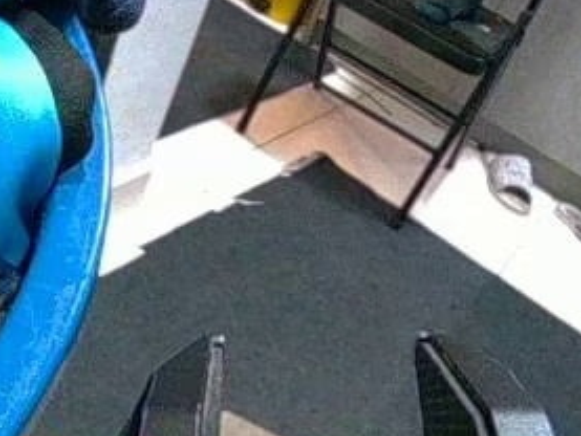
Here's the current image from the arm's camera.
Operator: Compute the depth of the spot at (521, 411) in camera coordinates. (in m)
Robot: 0.091 m
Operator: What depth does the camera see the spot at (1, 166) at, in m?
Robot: 0.166 m
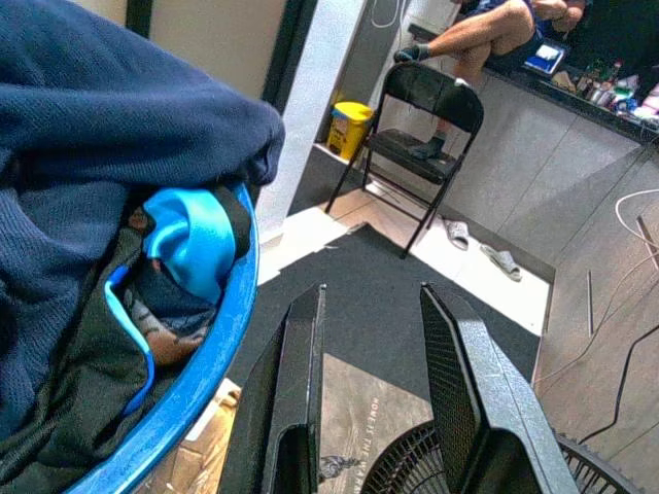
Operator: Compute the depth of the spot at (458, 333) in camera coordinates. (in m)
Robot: 0.083 m
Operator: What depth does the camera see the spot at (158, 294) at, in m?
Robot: 0.166 m
